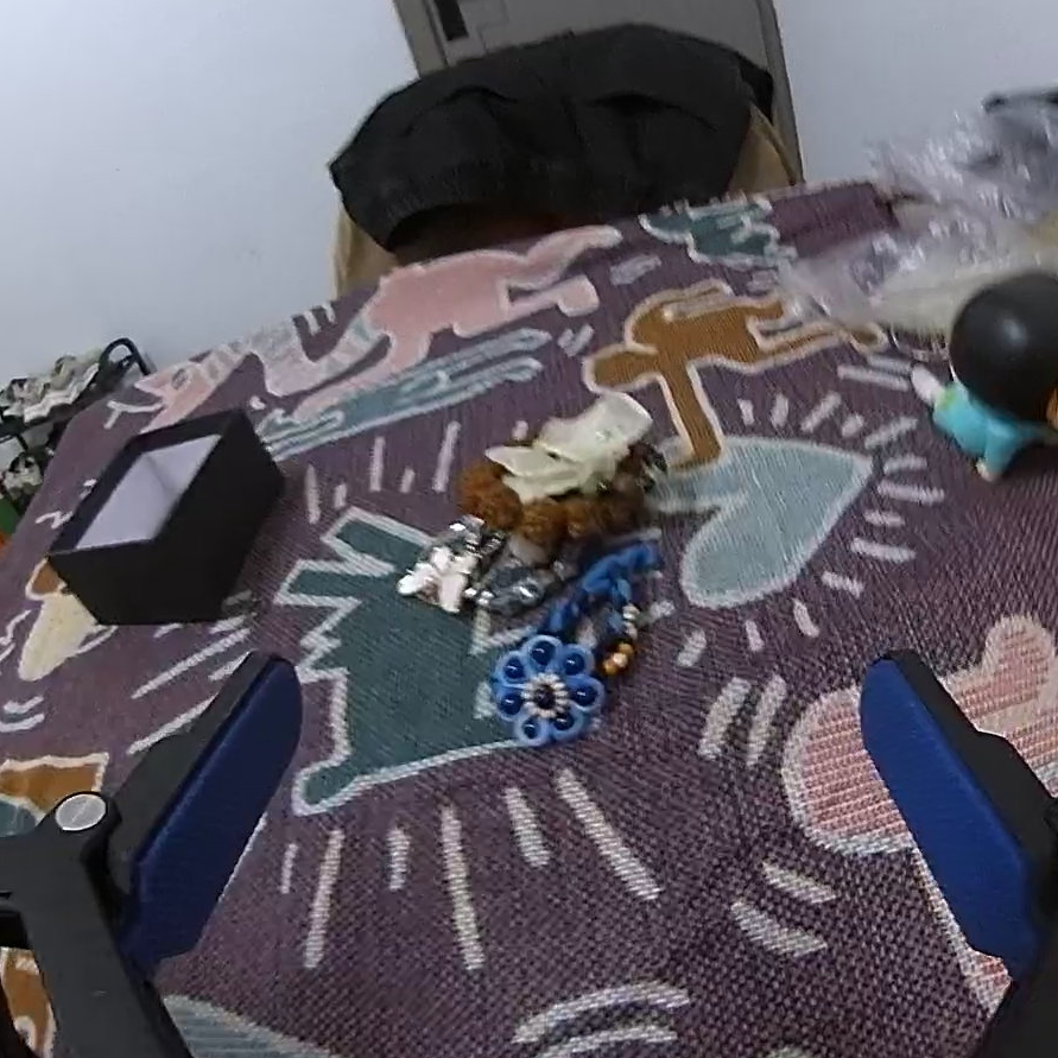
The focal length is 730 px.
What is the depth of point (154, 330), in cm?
181.0
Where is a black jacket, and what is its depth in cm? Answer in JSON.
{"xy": [622, 119], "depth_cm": 71.5}
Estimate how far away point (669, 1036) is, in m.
0.156
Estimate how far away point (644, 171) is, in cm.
71.1
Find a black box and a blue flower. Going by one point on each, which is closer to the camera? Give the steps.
Black box: at (153, 549), depth ≈ 31.9 cm
Blue flower: at (550, 692), depth ≈ 24.8 cm
Compare the depths: 24.8 < 31.9
Closer: blue flower
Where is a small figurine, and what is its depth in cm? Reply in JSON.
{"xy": [1025, 361], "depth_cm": 24.0}
